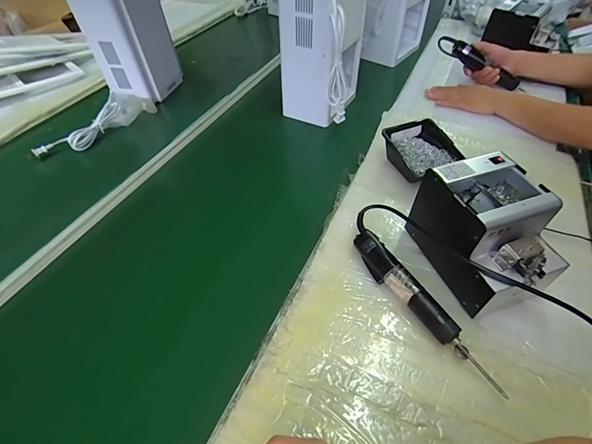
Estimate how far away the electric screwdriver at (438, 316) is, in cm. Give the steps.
Opposite edges: (355, 236), (505, 398)
Actual span across the view ≈ 31.6 cm
Span in pixels = sqrt((505 - 355)^2 + (398 - 236)^2) = 221 px
Focal length ≈ 330 px
Depth = focal length * actual span / span in pixels = 330 * 31.6 / 221 = 47.2 cm
